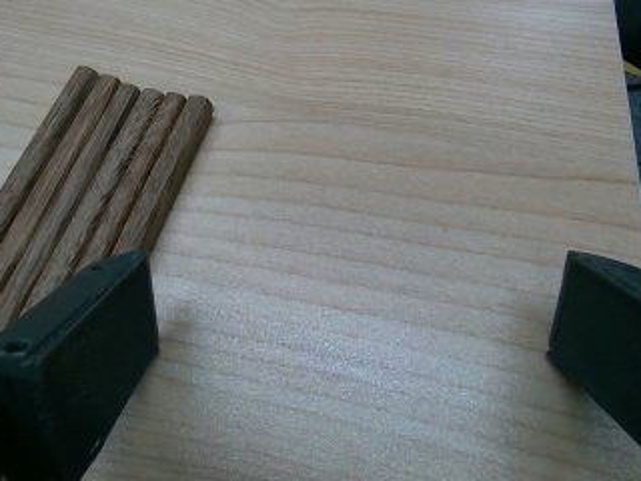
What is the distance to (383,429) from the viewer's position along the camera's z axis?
91mm

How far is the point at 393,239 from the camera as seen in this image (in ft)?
0.364

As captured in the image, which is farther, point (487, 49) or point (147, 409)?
point (487, 49)

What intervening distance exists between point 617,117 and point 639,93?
1.041m

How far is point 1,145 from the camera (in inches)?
4.88

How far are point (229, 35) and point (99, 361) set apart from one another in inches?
4.71

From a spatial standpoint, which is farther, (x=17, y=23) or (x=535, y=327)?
(x=17, y=23)

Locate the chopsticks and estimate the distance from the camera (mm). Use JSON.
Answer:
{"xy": [61, 215], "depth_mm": 106}

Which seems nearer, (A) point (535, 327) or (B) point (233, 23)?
(A) point (535, 327)

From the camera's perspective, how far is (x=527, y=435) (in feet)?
0.296

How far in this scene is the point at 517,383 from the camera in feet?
0.312

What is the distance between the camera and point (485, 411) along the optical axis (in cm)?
9.2

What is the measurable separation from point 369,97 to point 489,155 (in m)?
0.039

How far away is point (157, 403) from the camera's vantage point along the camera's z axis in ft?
0.302

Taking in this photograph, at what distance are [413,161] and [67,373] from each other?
97mm

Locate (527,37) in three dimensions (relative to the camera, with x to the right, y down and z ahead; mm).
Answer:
(69, -68, 146)

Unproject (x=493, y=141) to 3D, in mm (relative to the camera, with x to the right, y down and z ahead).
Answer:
(50, -28, 125)

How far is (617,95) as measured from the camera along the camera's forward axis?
0.134 metres
